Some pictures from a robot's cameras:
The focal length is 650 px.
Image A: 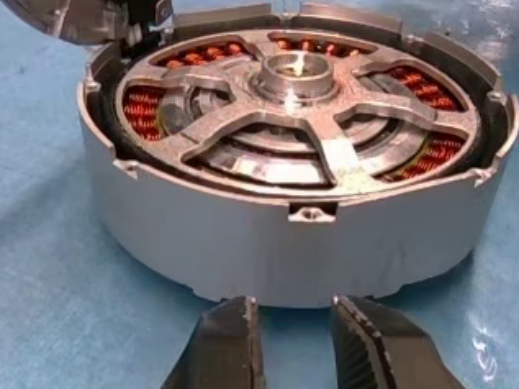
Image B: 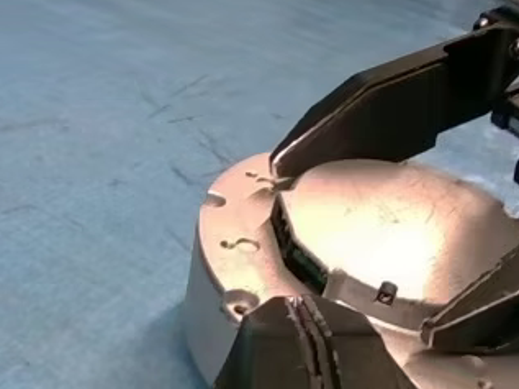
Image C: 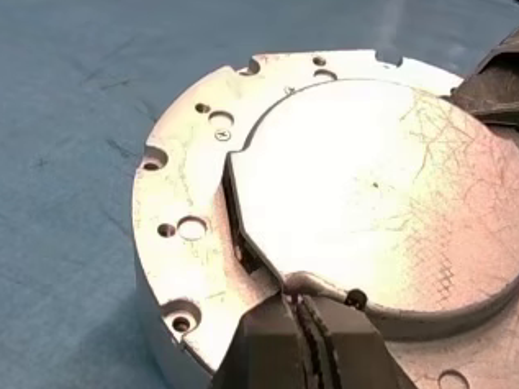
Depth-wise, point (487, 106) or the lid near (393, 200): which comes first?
That's the lid near (393, 200).
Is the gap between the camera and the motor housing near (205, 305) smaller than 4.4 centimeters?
No
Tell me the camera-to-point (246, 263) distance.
Depth: 11.4 centimeters.
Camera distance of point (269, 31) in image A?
It's about 17.8 centimeters away.
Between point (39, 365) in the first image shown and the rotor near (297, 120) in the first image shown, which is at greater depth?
The rotor near (297, 120) in the first image shown, by depth.
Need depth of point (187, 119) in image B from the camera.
28.9 centimeters from the camera.
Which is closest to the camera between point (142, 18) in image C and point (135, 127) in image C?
Pretty sure it's point (135, 127) in image C.
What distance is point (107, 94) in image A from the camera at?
Its depth is about 14.6 centimeters.
